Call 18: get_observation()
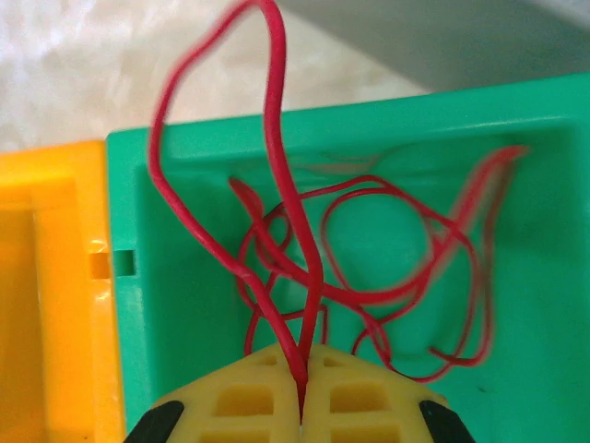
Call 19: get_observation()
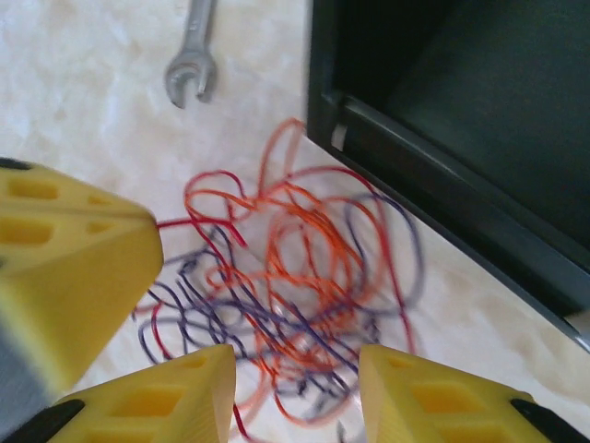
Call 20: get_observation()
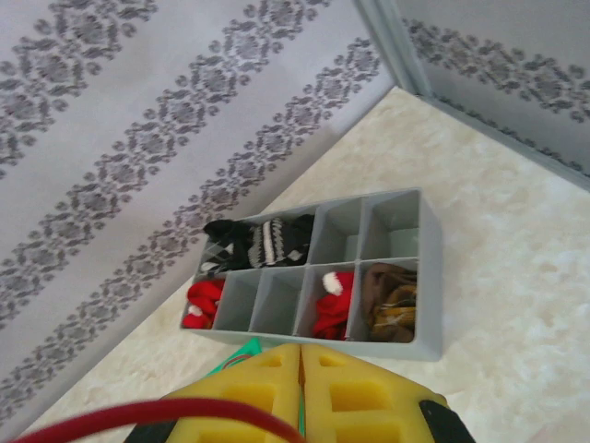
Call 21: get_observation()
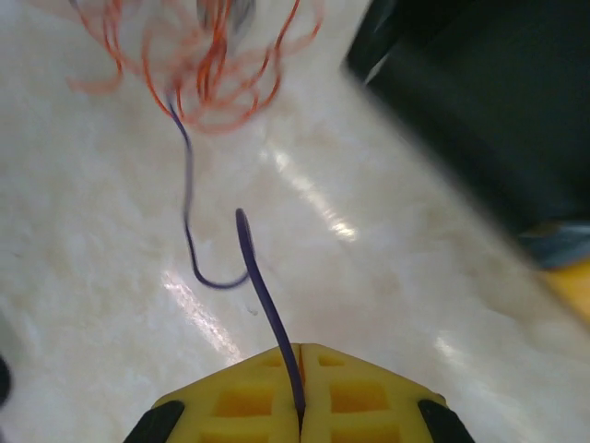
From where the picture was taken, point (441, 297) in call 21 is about 0.172 m away.
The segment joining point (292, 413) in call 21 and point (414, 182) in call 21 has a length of 0.142 m.
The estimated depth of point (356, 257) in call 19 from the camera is 0.159 m.
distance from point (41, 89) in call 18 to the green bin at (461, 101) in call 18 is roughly 0.213 m
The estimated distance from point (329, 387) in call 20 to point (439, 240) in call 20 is 0.356 m.
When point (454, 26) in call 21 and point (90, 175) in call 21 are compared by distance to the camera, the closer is point (454, 26) in call 21.
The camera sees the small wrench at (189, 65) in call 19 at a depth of 0.191 m.
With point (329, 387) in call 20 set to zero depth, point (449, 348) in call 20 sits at 0.281 m.
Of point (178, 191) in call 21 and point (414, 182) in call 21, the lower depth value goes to point (414, 182) in call 21.
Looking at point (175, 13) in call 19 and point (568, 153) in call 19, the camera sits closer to point (568, 153) in call 19.
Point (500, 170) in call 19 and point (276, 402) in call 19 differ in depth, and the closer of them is point (500, 170) in call 19.
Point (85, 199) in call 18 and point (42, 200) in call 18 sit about 0.066 m from each other.
